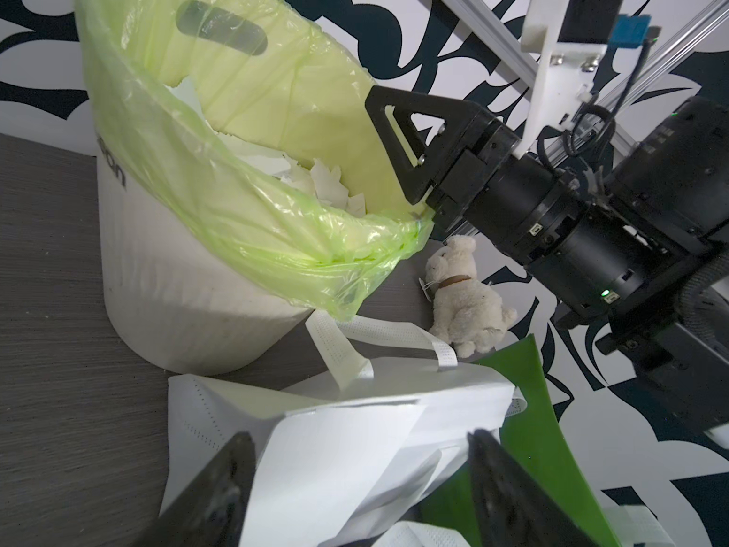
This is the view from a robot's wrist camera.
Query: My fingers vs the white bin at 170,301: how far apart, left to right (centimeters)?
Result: The lateral move that lines the hand up with the white bin at 170,301 is 13.8 centimeters left.
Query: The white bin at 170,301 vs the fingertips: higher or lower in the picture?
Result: In the picture, the white bin at 170,301 appears higher than the fingertips.
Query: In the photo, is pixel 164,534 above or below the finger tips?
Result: Pixel 164,534 appears below the finger tips in the photo.
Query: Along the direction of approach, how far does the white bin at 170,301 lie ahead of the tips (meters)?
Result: The along-axis distance from the fingertips to the white bin at 170,301 works out to 0.136 meters.
